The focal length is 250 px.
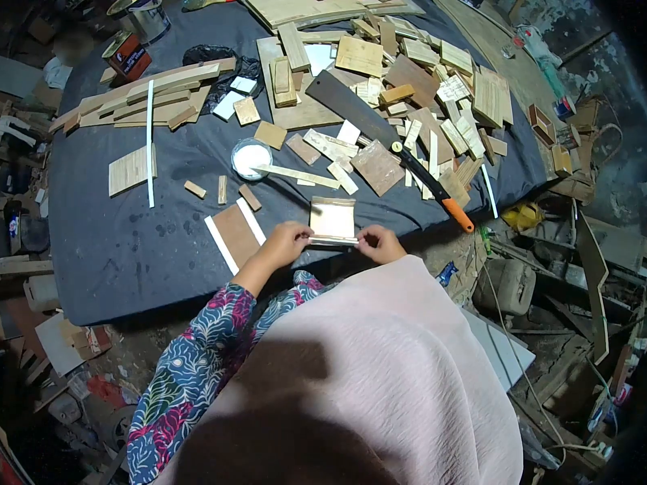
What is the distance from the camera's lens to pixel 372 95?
54.6 centimetres

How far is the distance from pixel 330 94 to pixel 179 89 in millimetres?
407

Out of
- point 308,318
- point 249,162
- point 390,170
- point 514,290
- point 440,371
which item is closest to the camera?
point 440,371

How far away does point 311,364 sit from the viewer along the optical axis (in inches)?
8.27

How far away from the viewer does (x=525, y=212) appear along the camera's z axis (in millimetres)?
1225

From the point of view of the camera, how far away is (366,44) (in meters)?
0.515

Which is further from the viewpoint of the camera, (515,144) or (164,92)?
(515,144)

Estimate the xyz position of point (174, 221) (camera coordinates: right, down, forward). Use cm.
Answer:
(-35.7, -5.2, 52.2)

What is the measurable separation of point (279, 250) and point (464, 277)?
1.379 m

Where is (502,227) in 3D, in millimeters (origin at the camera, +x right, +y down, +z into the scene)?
(1304, -110, 1452)

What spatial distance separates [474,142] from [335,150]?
0.423 meters

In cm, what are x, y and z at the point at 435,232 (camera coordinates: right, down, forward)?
(65.9, -5.7, 134.6)

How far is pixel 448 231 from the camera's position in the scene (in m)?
1.359

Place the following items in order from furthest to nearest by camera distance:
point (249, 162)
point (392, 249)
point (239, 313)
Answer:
1. point (249, 162)
2. point (392, 249)
3. point (239, 313)

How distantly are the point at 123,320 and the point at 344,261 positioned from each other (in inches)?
56.15

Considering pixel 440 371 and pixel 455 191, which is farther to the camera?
pixel 455 191

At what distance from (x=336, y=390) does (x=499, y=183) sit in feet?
2.520

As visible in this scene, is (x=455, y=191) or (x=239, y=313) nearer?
(x=239, y=313)

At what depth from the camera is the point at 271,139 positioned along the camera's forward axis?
1.771 feet

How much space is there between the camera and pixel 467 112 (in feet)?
1.885

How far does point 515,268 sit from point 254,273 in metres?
1.374

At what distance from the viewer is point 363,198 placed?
0.574m

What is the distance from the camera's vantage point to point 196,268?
20.43 inches
